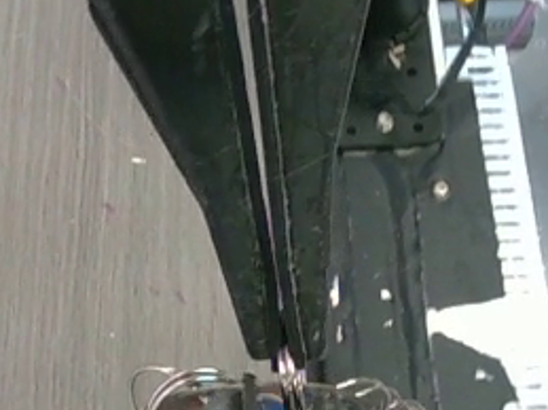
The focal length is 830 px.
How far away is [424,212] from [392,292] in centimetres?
5.3

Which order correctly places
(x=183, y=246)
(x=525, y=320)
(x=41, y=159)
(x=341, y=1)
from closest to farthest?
(x=341, y=1) → (x=525, y=320) → (x=183, y=246) → (x=41, y=159)

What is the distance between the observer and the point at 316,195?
0.123 meters

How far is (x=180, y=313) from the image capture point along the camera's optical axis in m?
0.465

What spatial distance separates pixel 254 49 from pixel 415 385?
1.161 ft

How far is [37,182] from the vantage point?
0.508 meters

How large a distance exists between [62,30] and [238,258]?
46.5 centimetres

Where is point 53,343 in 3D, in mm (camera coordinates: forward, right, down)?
(461, -122, 77)

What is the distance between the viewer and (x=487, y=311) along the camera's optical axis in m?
0.455

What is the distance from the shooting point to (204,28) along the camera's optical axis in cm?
10.9

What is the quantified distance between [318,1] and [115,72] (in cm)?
44.9

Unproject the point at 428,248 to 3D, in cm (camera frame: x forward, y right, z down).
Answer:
(47.3, 8.8, 2.5)

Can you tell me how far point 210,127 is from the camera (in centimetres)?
11.6

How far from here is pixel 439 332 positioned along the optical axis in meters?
0.450

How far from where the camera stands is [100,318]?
46.6 cm

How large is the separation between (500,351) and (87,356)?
0.744 ft

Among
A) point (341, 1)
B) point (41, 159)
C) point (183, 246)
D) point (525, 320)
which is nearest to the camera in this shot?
point (341, 1)

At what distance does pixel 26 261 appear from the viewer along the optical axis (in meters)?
0.484

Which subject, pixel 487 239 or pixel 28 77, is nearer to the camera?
pixel 487 239

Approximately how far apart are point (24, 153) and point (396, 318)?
24.6 cm

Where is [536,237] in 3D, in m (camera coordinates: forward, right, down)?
(0.475, 0.152, 0.019)

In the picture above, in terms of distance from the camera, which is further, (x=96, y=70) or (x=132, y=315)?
(x=96, y=70)

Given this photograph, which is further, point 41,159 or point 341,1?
point 41,159
